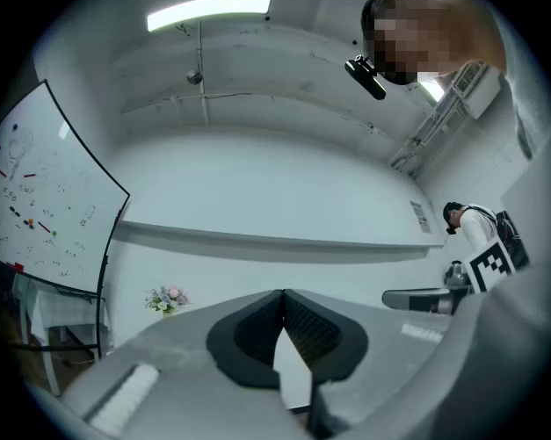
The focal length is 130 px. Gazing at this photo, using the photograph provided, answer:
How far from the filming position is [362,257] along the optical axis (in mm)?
1100

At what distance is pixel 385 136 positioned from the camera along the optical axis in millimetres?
1415

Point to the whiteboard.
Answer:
(47, 205)

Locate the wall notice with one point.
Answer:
(420,216)

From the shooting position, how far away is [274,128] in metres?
1.62

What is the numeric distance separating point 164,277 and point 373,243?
174.8cm

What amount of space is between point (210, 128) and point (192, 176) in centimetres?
95.1

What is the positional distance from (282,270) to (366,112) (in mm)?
2160

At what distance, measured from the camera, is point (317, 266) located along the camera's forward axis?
1.01 metres

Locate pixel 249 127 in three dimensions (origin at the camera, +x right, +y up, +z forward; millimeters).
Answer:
(-365, 1272, 1593)

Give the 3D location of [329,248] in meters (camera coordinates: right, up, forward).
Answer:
(0.478, -0.248, 1.102)

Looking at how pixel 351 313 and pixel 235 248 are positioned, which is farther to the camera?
pixel 235 248

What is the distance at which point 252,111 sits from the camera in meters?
1.40

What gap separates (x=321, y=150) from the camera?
1563 mm

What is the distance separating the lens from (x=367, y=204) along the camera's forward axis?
1.24 metres

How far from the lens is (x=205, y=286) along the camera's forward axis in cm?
82.8

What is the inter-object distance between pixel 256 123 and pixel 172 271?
192.8cm

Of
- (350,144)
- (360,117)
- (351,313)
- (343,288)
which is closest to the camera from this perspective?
(351,313)

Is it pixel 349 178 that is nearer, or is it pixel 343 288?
pixel 343 288
